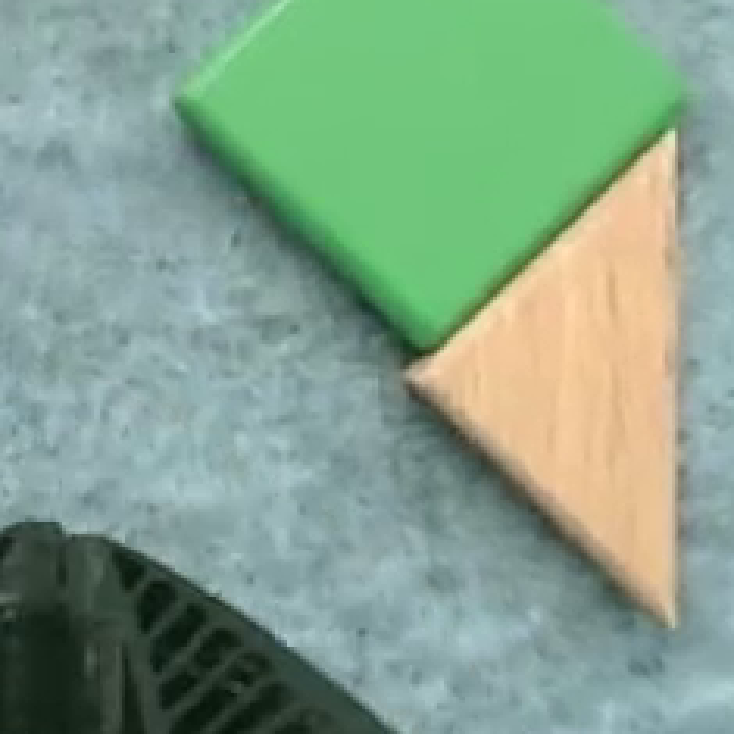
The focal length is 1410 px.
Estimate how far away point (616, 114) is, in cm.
13.2
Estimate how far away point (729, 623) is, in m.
0.14
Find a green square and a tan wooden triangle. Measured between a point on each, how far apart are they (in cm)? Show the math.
Green square: at (441, 92), depth ≈ 13.2 cm
Tan wooden triangle: at (557, 382), depth ≈ 13.1 cm
Gap in the image plane ≈ 2.9 cm
Depth gap = 13.2 - 13.1 = 0.1 cm
Distance = sqrt(gap in the image plane^2 + depth gap^2) = sqrt(2.9^2 + 0.1^2) = 2.9 cm
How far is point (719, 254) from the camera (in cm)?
14.0
